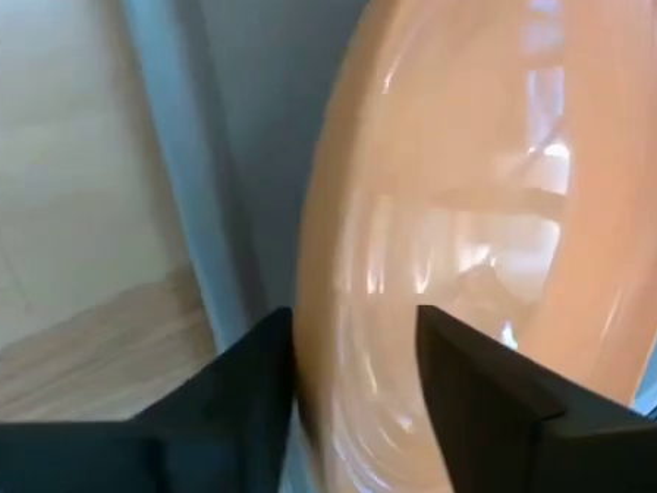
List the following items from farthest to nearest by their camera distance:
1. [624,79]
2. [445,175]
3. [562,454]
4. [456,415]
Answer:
[624,79] → [445,175] → [456,415] → [562,454]

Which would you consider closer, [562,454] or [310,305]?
[562,454]

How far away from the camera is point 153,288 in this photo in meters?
0.125

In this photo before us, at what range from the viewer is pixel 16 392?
113mm

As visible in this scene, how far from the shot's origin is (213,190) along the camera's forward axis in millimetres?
124

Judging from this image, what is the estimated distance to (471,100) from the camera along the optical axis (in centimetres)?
13.3

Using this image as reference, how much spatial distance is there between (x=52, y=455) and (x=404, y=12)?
0.311 feet

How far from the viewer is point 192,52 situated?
0.364ft

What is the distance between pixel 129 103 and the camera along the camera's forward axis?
10.9cm

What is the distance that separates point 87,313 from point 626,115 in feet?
0.634

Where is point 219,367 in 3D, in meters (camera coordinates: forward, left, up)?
(0.074, 0.017, -0.019)

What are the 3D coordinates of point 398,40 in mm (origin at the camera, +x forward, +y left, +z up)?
(98, -14, 43)

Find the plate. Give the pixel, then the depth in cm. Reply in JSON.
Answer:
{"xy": [497, 226], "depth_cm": 15.4}

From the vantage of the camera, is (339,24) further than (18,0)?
Yes

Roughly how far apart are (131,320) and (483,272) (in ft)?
0.352

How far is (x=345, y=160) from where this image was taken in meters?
0.092

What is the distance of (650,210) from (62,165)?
0.214m

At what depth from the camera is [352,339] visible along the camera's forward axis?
117 millimetres
